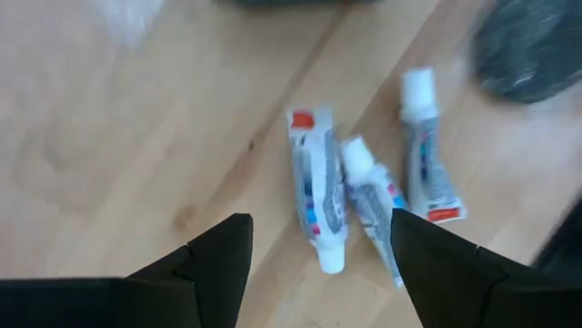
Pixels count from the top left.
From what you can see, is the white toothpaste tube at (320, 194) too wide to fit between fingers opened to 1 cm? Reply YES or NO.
YES
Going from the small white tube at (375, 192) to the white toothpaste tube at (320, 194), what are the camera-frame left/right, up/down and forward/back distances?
left 3.4 cm / down 0.0 cm / back 1.0 cm
